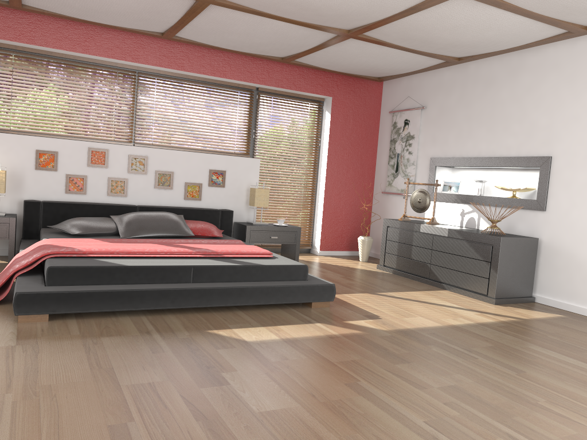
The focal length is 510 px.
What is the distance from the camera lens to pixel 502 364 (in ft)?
9.51

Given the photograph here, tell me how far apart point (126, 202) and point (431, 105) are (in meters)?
3.74

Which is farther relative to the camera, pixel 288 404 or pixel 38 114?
pixel 38 114

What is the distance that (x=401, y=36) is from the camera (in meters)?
4.67

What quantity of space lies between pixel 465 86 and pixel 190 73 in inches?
123

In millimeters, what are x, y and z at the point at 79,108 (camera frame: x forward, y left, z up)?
(5518, 2324, 1210)

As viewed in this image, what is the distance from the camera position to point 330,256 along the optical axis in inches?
268

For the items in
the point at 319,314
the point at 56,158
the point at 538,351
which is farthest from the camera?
the point at 56,158

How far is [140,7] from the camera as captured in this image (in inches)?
171

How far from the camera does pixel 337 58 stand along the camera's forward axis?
18.3 ft

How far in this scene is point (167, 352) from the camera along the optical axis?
268cm

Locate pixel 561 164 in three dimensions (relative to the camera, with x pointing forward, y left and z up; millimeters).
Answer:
(4622, -2437, 508)

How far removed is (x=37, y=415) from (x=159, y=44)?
4.60 metres

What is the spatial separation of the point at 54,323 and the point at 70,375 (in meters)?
0.84

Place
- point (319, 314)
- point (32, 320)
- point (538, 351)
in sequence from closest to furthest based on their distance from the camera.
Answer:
point (32, 320) → point (538, 351) → point (319, 314)

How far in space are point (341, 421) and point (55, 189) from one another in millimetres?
4243

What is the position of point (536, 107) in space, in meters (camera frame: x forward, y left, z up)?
(4.87, -2.33, 1.07)

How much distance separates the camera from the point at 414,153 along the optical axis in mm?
6367

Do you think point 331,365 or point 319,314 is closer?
point 331,365

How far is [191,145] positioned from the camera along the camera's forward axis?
6.05 metres

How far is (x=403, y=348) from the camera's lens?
3052mm

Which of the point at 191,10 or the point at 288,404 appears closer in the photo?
the point at 288,404

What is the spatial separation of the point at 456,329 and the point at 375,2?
2477 millimetres
